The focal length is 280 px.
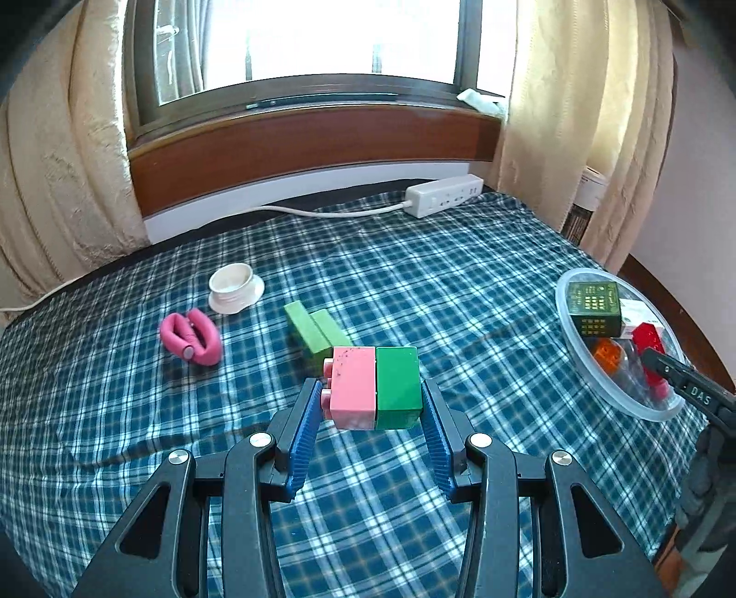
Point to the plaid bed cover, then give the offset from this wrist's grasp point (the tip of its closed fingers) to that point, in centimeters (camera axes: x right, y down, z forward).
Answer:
(138, 414), offset (-20.2, 5.6, 4.4)

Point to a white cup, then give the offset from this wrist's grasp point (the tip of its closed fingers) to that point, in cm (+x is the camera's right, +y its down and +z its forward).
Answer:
[235,288], offset (-14.2, -6.0, 14.6)

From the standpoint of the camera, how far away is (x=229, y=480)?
0.057 m

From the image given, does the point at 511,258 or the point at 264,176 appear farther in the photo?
the point at 264,176

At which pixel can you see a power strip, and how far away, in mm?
(444, 196), 419 mm

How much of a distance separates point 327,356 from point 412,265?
169mm

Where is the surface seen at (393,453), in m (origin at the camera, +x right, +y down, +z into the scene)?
(0.017, 0.097, 0.177)

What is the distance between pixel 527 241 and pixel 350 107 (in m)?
0.353

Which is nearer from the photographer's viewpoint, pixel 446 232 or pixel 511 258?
pixel 511 258

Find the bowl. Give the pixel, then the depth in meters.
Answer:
(571, 345), 0.210 meters

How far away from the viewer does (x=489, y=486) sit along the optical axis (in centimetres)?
5.7

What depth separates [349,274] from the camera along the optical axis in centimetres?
31.0

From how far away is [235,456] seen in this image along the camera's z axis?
0.066m

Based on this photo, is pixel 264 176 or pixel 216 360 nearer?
pixel 216 360

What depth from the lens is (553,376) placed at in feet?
0.719

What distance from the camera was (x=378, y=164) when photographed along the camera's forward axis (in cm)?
46.6

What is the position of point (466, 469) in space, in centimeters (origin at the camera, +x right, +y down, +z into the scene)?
(2.8, 4.5, 6.9)

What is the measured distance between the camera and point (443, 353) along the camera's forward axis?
0.779 feet

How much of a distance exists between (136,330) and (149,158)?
258mm

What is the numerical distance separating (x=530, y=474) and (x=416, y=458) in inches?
4.95

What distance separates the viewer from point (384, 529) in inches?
5.47
